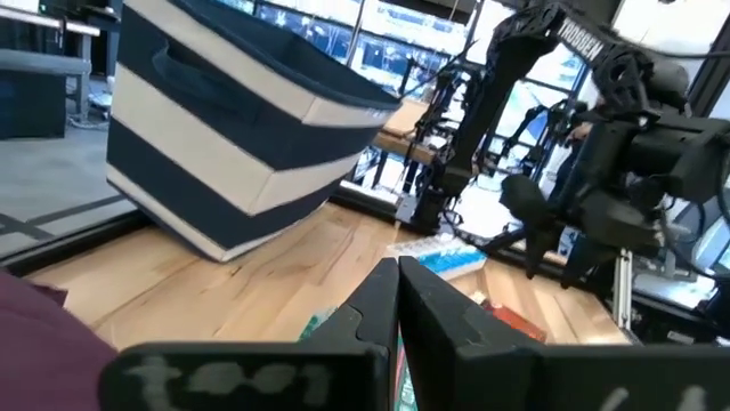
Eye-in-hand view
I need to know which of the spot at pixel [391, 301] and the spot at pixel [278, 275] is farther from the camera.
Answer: the spot at pixel [278, 275]
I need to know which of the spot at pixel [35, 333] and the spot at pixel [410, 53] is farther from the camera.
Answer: the spot at pixel [410, 53]
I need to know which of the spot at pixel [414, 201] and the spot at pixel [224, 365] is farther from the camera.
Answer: the spot at pixel [414, 201]
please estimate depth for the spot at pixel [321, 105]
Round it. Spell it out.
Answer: thirty-six centimetres
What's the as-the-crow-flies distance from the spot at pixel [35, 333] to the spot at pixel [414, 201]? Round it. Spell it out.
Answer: seventy-four centimetres
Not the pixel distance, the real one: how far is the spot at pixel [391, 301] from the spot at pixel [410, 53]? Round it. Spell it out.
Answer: four hundred sixty-three centimetres
